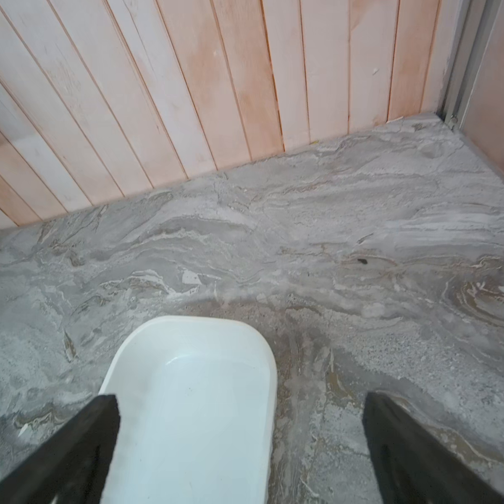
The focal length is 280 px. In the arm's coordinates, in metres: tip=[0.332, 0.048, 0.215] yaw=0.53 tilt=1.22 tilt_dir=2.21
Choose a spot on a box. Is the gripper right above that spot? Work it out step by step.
Box: pixel (196, 392)
Going straight down, the gripper lands at: (311, 480)
Gap right in the image ≈ -0.111 m
Gap up in the image ≈ 0.072 m
Image right, in the arm's axes = (cos(yaw), sin(yaw)) = (cos(0.53), sin(0.53)) = (0.863, 0.506)
Image up, in the arm's axes = (-sin(yaw), cos(yaw)) = (-0.506, 0.863)
Move = gap right × image right + gap up × image up = -0.111 × (0.863, 0.506) + 0.072 × (-0.506, 0.863) = (-0.132, 0.006) m
Goal = tip + move = (0.332, 0.048) + (-0.132, 0.006) = (0.200, 0.054) m
Distance to move = √((-0.132)² + 0.006²) = 0.132 m
Lined up (within 0.02 m)? 0.132 ≥ 0.02, so no
